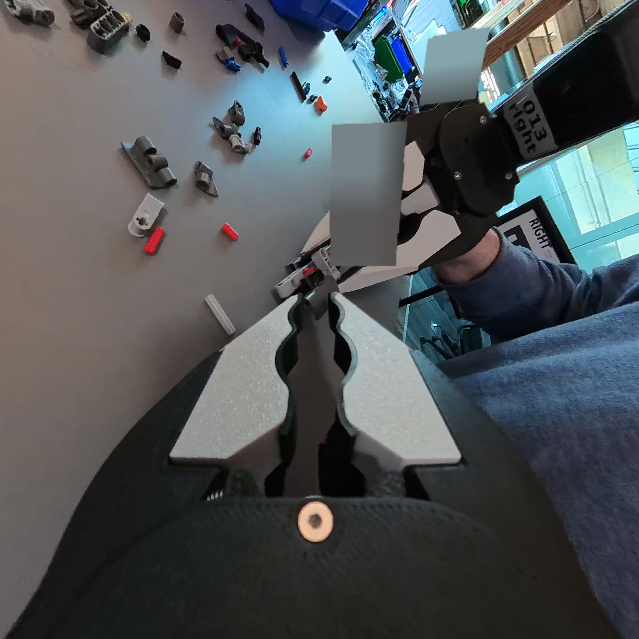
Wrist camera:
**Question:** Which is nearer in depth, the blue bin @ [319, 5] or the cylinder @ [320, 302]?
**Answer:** cylinder

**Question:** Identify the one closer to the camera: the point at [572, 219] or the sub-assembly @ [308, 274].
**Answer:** sub-assembly @ [308, 274]

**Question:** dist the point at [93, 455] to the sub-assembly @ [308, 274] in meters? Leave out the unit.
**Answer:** 0.131

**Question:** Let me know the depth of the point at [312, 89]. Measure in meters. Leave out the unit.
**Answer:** 0.356

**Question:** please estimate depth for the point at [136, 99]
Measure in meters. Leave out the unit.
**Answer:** 0.159

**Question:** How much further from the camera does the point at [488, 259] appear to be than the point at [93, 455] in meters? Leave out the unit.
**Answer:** 0.209

